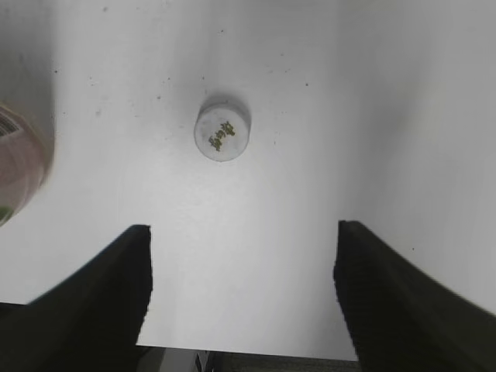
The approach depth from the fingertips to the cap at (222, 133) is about 8.5 centimetres.
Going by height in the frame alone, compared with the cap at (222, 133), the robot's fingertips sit lower.
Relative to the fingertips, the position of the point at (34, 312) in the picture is lower.
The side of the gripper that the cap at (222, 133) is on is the left.
